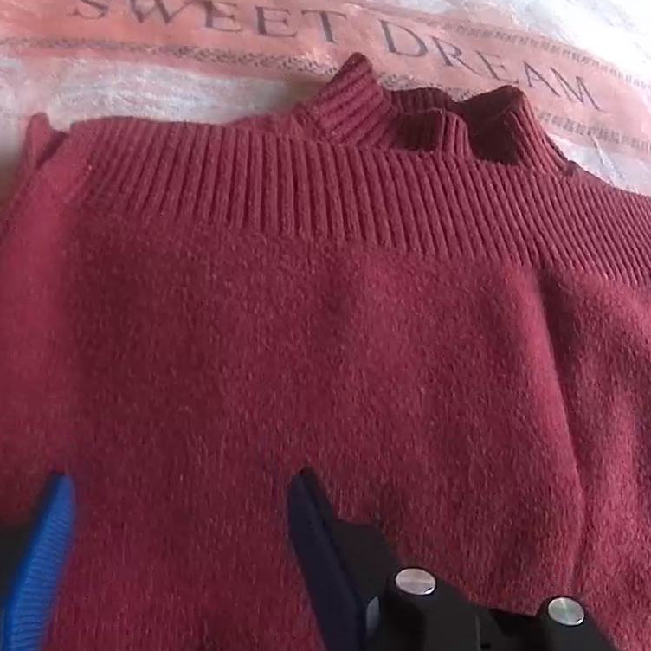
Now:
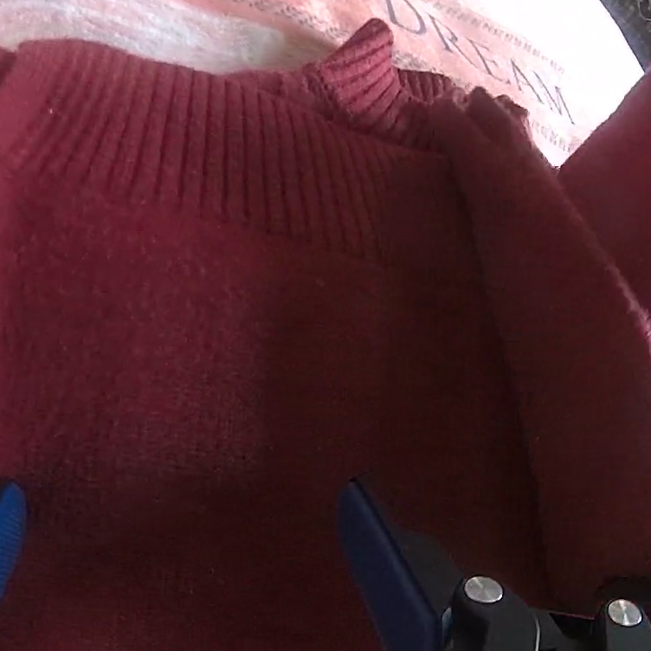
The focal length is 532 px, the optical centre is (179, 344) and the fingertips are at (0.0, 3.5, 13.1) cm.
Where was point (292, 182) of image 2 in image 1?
[285, 193]
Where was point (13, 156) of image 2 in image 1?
[60, 203]
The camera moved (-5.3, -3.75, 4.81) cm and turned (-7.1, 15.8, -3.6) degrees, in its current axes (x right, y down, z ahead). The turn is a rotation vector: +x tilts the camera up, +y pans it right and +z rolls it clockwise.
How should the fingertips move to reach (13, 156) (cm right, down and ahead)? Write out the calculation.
Same point in image 1: (60, 203)
Lens distortion: significant, but it mostly cancels in the depth
Corrected for the turn = (60, 203) rotated by (7.1, -15.8, 3.6) degrees = (-105, 96)
Disparity in x = -105 − 13 = -118 px
Pixels from centre = -105 − 179 = -284 px
Depth = (focal length × move right − pixels from centre × move ahead) / disparity = (532 × (-5.3) − (-284) × 4.81) / (-118) = (-2819.6 − (-1366.04)) / (-118) = -1453.56 / (-118) = 12.3 cm
Right of the camera ≈ -4.2 cm
Down from the camera ≈ -4.7 cm
From the fingertips = (right, down, depth) − fingertips = (-4.2, -4.7, 12.3) − (0.0, 3.5, 13.1) = (-4.2, -8.2, -0.8) cm
Between the fingers? no
